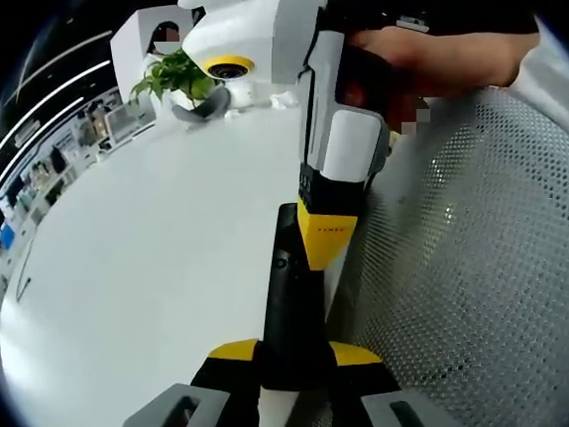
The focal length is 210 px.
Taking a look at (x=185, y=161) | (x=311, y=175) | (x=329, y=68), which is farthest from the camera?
(x=185, y=161)

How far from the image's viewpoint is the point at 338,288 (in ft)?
0.464

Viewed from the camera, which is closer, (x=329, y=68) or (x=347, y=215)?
(x=329, y=68)

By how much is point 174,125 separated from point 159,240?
58.7 cm

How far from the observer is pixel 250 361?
7.5 centimetres

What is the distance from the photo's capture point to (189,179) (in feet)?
0.952

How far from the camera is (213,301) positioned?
14.5 centimetres

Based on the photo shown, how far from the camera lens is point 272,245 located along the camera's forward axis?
179 mm

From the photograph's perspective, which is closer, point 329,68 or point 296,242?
point 329,68

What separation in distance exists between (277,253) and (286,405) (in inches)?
3.97

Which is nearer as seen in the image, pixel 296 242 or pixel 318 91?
pixel 318 91

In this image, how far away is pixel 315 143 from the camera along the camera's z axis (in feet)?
0.265

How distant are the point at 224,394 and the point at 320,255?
8.5cm

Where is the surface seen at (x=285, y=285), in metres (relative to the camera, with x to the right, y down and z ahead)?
(0.001, 0.044, 0.122)

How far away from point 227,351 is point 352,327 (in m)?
0.083

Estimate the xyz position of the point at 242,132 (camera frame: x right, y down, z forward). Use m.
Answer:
(-0.088, -0.170, 0.408)

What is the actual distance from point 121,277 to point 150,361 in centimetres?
10.5

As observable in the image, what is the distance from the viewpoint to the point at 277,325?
0.340ft

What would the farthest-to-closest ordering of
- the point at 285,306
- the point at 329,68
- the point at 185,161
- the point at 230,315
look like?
1. the point at 185,161
2. the point at 230,315
3. the point at 285,306
4. the point at 329,68

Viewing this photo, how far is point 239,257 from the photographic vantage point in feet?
0.572

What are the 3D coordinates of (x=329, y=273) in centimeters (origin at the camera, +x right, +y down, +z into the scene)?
(3.4, 4.6, 15.2)

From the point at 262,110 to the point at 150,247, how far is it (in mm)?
467

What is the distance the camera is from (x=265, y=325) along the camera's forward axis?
106 mm
